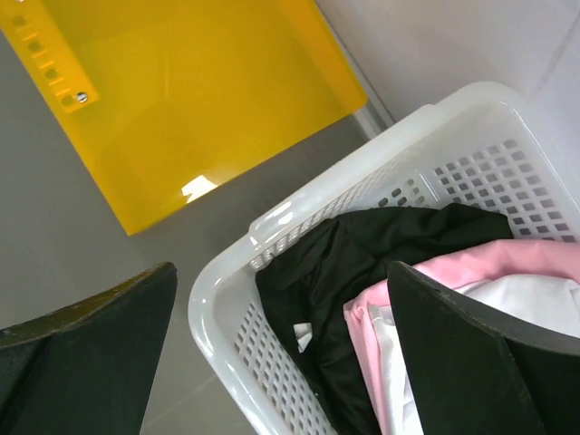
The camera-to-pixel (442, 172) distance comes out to 0.319 m.
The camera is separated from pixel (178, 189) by 0.294 m.
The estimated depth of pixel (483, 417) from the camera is 0.078 m.
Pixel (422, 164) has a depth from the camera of 0.323 m.
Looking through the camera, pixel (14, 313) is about 0.280 m away.
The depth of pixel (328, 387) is 0.279 m.
